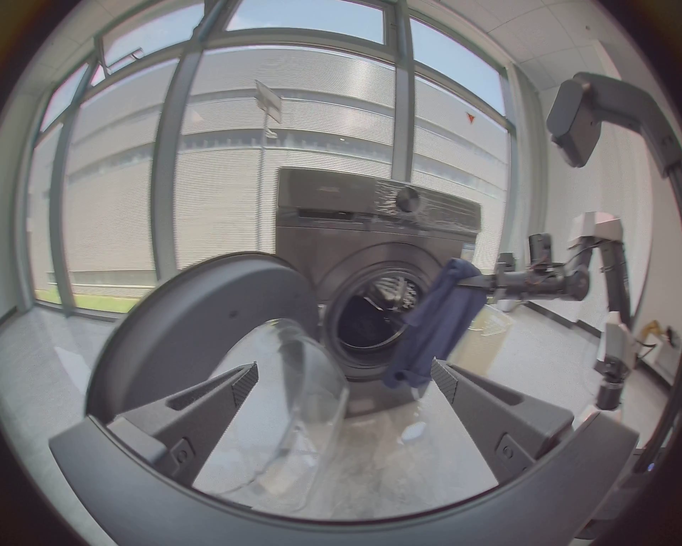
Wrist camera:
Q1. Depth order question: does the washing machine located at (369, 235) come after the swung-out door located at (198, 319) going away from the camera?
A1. Yes.

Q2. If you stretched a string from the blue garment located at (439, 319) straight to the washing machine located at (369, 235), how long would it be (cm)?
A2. Approximately 23.8 cm.

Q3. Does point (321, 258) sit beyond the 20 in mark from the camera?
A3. No.

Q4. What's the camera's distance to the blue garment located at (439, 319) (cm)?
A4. Approximately 35.1 cm.

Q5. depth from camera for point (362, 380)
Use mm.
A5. Approximately 551 mm.

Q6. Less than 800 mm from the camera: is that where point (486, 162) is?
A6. No.

